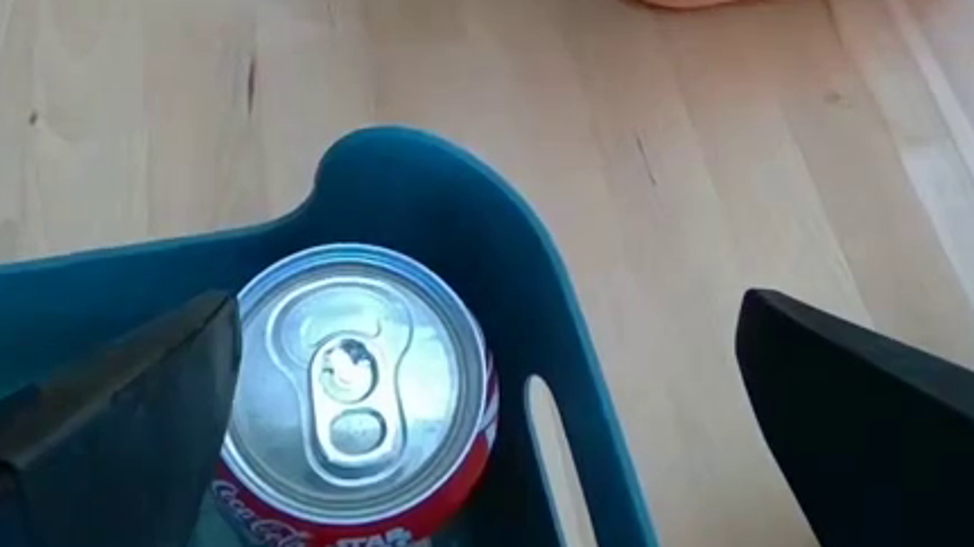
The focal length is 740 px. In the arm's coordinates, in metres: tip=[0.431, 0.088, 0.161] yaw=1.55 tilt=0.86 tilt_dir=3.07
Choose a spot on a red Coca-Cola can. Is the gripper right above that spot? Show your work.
Red Coca-Cola can: at (358, 396)
Where the gripper would land: (473, 402)
Error right in the picture ≈ -0.023 m
Error up in the picture ≈ 0.001 m
Picture right, in the arm's axes = (cos(yaw), sin(yaw)) = (cos(1.55), sin(1.55)) = (0.021, 1.000)
Picture up, in the arm's axes = (-sin(yaw), cos(yaw)) = (-1.000, 0.021)
Move = error right × picture right + error up × picture up = -0.023 × (0.021, 1.000) + 0.001 × (-1.000, 0.021) = (-0.001, -0.023) m
New position = tip + move = (0.431, 0.088) + (-0.001, -0.023) = (0.430, 0.065) m
Distance to move = √((-0.001)² + (-0.023)²) = 0.023 m
Lined up (within 0.02 m)? 0.023 ≥ 0.02, so no
